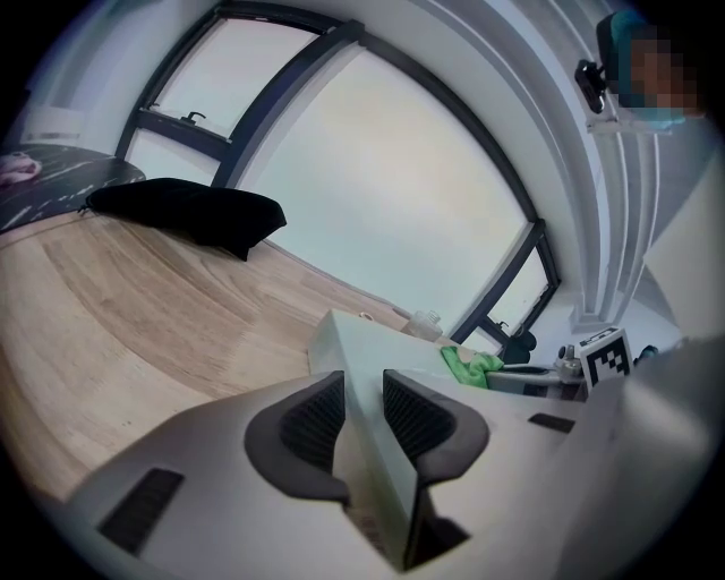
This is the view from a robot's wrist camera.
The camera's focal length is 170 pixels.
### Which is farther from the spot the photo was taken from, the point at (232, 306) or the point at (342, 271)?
point at (342, 271)

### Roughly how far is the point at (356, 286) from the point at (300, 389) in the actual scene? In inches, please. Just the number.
32.5

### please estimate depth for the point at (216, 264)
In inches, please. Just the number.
7.5

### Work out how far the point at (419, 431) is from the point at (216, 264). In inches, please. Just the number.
10.9

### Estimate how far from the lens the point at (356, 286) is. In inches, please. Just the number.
35.4

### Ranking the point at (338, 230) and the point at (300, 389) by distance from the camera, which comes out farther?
point at (338, 230)

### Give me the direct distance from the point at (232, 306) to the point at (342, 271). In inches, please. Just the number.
27.9

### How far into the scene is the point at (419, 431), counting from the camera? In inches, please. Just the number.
2.7

